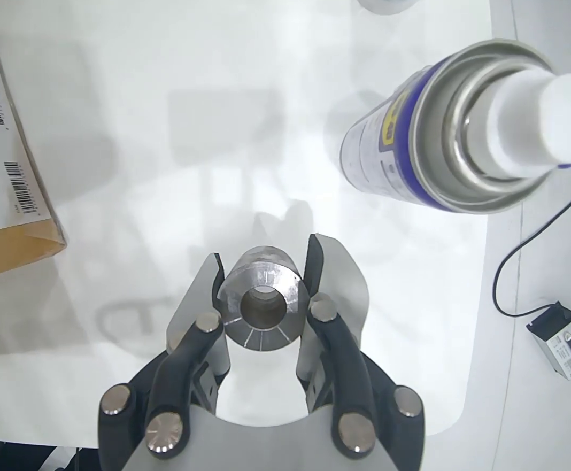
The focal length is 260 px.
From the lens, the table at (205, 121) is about 15.3 centimetres away.
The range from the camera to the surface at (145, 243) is 17.4 centimetres.
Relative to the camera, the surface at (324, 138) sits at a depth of 15.4 centimetres.
